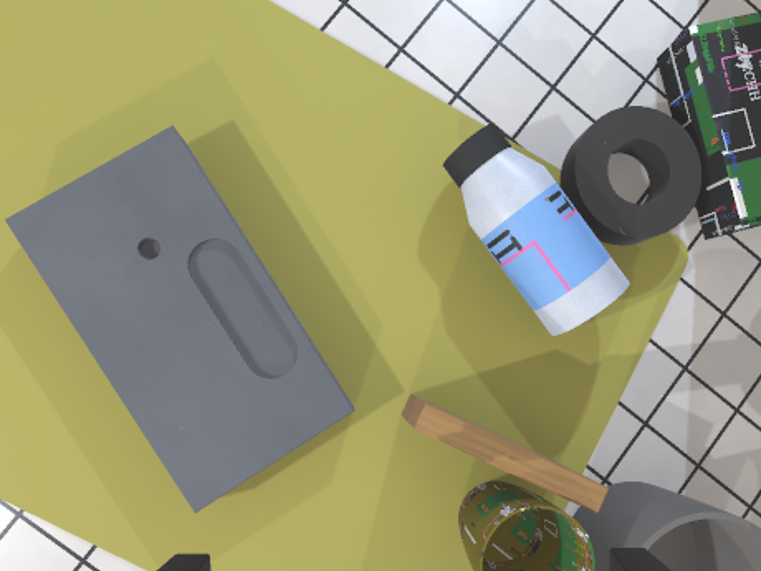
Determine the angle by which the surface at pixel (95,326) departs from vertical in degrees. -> 90°.
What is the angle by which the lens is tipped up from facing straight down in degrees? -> 8°.
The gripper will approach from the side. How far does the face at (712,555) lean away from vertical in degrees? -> 2°.
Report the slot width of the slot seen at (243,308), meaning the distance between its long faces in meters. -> 0.024 metres.
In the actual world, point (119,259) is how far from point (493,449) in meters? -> 0.179 metres.
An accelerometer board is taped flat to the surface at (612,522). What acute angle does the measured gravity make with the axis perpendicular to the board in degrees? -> 89°.
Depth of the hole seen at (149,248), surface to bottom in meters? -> 0.005 metres.
